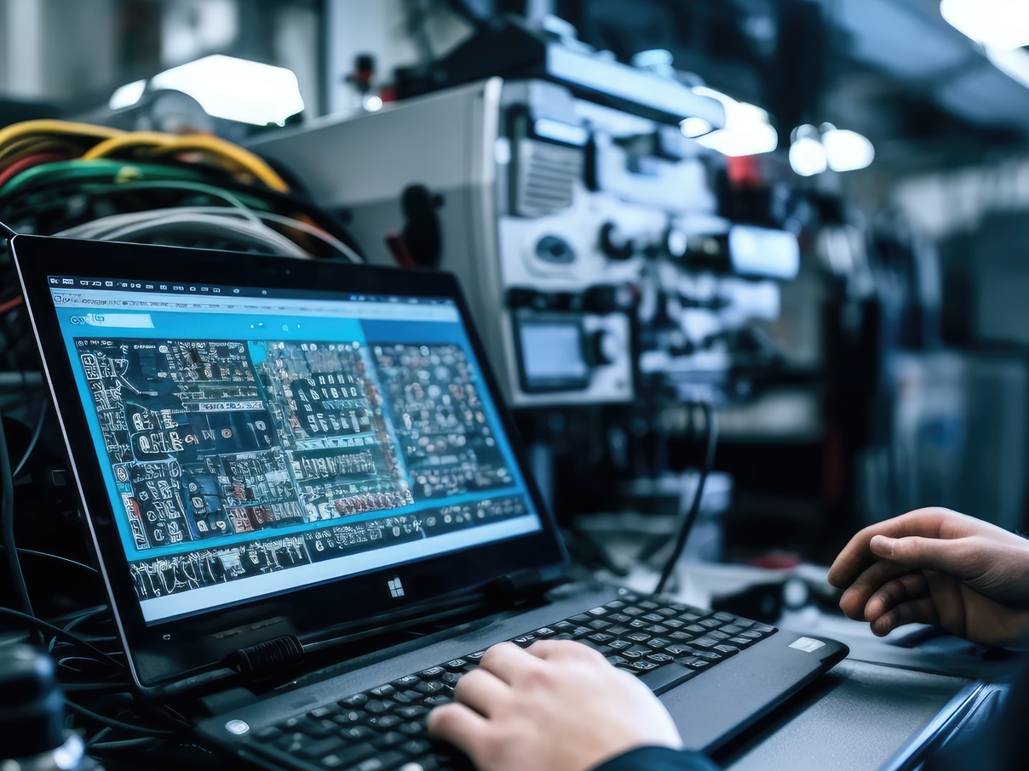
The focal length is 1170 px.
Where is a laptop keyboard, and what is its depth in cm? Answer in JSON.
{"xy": [405, 701], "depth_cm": 45.2}
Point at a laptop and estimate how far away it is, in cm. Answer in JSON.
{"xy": [339, 516], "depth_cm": 56.4}
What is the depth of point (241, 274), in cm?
56.8
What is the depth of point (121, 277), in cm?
51.8
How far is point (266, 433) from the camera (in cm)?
54.8
